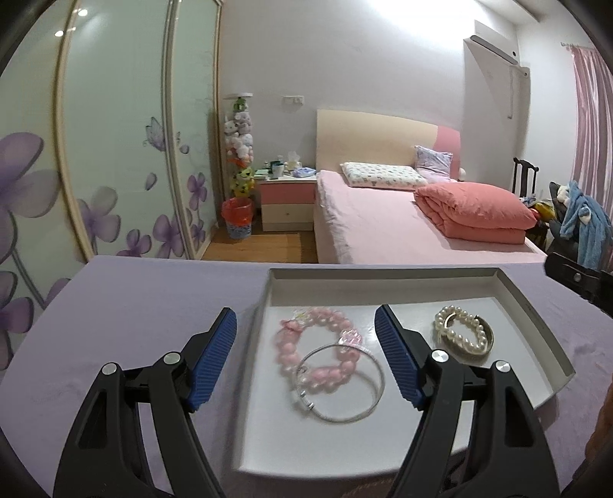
What's the distance to the pink bed near (383, 222) from the camera position (cm)? Number only. -> 119.7
closest to cam between the lilac tablecloth near (145, 306) and the nightstand near (287, 202)? -> lilac tablecloth
Tell me the distance from the viewpoint to the spot at (358, 225). In cm, please. Number only. -> 115.6
What is the distance between the camera and the spot at (106, 244) (cm)? Number only. -> 69.8
Check: the spot at (171, 313) nearer than 30 cm to camera? -> Yes
The spot at (121, 153) closer than the spot at (459, 123)? -> Yes
Give me the depth of the spot at (205, 160). In cm, please. Number only. -> 168.5
The spot at (121, 153) and the nightstand near (287, 202): distance (cm)? Number only. -> 132.2
